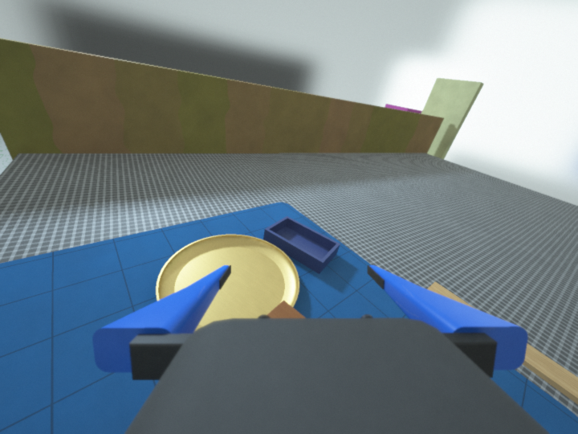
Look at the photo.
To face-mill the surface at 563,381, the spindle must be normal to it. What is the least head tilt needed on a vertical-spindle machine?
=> 0 degrees
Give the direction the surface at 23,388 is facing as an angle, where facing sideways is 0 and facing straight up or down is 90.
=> 90 degrees
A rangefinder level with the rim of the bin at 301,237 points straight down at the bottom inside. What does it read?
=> 1.6 centimeters
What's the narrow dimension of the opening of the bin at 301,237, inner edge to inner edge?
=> 4.8 centimeters
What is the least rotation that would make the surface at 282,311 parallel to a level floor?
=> 0 degrees
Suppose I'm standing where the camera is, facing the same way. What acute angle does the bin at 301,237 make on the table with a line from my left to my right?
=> 35 degrees
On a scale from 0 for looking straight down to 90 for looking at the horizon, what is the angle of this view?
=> 60 degrees
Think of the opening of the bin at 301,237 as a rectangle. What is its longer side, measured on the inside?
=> 8.8 centimeters
